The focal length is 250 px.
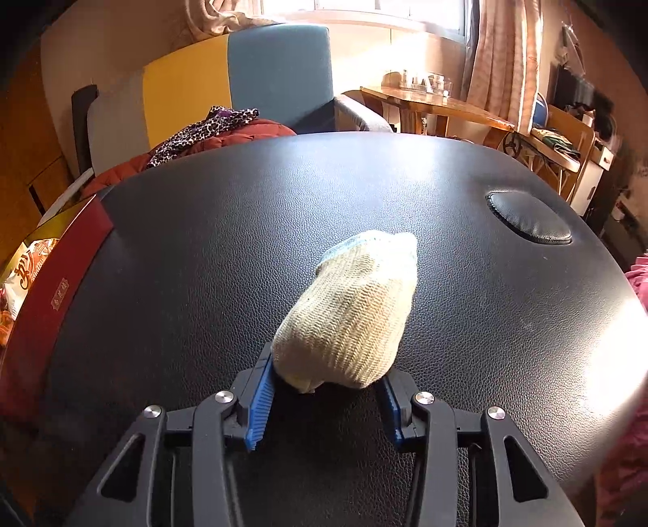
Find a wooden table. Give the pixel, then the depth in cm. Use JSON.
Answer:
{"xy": [438, 103], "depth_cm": 62.9}

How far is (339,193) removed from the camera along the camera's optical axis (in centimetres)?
24.4

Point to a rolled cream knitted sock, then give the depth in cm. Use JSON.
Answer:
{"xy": [357, 312], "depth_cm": 8.0}

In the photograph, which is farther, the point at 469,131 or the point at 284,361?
the point at 469,131

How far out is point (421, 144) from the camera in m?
0.36

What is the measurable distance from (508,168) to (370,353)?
47.9 centimetres

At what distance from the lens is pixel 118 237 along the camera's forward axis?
8.82 inches

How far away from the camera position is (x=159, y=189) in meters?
0.29

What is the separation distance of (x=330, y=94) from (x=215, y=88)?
42.7 centimetres

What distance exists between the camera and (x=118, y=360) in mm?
128

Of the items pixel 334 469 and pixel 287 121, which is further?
pixel 287 121

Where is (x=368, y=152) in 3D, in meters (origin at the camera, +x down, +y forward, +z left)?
(-0.193, 0.324, -0.066)

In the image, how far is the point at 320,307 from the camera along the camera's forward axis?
86mm

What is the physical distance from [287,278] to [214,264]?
0.06 meters

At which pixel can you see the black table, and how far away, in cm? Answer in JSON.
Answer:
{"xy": [284, 194], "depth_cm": 24.7}

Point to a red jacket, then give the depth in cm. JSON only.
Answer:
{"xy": [251, 131], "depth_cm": 50.6}

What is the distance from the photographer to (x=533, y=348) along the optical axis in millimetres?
123

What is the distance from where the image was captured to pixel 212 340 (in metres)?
0.14

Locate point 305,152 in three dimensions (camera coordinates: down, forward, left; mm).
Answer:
(-192, 326, 26)

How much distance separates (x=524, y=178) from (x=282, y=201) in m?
0.44

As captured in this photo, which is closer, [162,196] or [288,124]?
[162,196]
